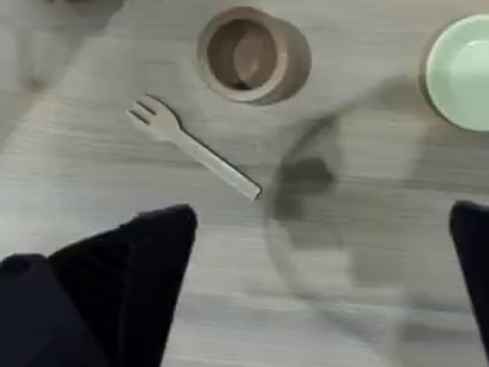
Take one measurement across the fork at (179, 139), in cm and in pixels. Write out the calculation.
Real span ~ 11.3 cm
Edge pixels: (134, 100), (251, 201)
Apparent span = sqrt((251 - 134)**2 + (201 - 100)**2) = 155 px
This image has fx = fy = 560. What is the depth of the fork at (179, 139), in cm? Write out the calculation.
Distance = focal length * real span / apparent span = 560 * 11.3 / 155 = 40.8 cm
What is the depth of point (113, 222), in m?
0.42
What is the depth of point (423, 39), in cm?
40.0
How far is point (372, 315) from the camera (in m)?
0.42
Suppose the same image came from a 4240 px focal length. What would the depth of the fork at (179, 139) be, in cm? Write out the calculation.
Distance = focal length * real span / apparent span = 4240 * 11.3 / 155 = 309.1 cm
